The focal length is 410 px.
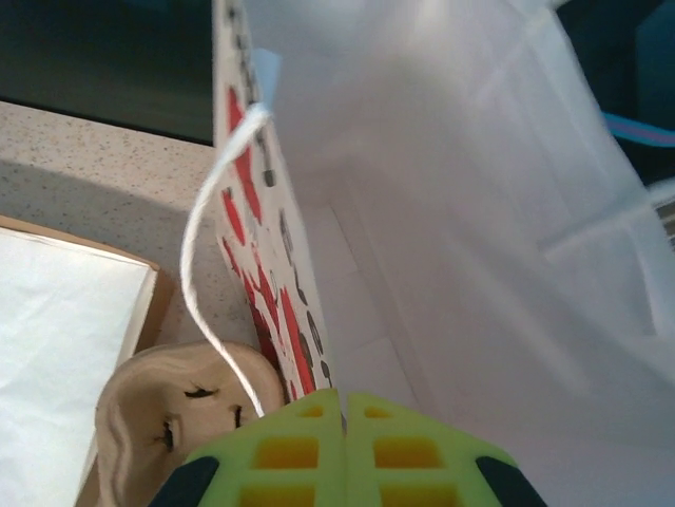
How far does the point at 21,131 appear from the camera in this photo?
1.200ft

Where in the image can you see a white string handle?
(187, 265)

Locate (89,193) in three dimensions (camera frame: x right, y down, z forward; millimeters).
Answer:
(-220, -56, 360)

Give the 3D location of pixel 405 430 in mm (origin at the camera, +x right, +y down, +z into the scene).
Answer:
(11, 30, 71)

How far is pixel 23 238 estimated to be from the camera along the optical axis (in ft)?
1.003

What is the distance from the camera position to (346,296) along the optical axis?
29.5 centimetres

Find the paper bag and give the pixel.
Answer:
(443, 158)

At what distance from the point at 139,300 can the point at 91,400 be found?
7.4cm

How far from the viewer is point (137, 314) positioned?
0.295 metres

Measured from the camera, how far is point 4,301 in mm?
295

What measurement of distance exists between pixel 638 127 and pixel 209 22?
303mm

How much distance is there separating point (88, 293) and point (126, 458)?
128 millimetres

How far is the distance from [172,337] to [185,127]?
18.7cm

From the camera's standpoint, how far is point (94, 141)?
0.375 metres

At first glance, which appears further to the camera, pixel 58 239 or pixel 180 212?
pixel 180 212

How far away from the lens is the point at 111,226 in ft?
1.166

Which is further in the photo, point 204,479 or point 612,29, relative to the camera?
point 612,29

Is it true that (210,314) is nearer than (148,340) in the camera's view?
No

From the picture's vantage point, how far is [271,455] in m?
0.071
